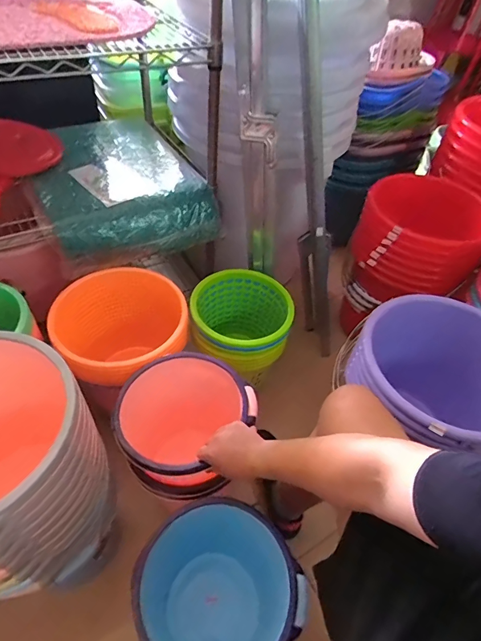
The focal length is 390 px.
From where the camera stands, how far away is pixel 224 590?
0.831m

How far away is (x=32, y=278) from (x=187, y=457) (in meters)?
0.644

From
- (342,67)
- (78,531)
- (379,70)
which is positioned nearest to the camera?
(78,531)

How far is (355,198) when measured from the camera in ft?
4.594

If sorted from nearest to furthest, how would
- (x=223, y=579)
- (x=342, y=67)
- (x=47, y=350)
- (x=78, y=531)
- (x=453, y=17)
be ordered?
(x=47, y=350) → (x=78, y=531) → (x=223, y=579) → (x=342, y=67) → (x=453, y=17)

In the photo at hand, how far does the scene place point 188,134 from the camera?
3.468ft

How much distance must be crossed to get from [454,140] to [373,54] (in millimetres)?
399

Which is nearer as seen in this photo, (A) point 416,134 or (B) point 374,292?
(B) point 374,292

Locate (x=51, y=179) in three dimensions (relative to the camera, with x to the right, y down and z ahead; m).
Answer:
(-0.487, -0.365, 1.013)

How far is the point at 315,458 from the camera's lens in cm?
47.7

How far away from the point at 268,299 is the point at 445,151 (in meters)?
0.694

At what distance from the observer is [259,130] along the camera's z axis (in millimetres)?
810

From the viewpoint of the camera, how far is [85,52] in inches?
29.26

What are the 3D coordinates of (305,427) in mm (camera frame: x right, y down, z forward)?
(213, 352, 1296)

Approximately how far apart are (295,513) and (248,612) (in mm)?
217

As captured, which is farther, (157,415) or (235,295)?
(235,295)

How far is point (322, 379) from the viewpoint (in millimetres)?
1290

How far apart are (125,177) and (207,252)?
0.351 meters

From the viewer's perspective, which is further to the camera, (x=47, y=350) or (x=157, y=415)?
(x=157, y=415)

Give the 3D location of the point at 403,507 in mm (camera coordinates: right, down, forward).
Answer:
(163, 187, 392)

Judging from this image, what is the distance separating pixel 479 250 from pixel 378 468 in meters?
0.728

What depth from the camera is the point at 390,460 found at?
41.5 cm

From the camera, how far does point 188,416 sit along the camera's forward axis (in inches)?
34.51
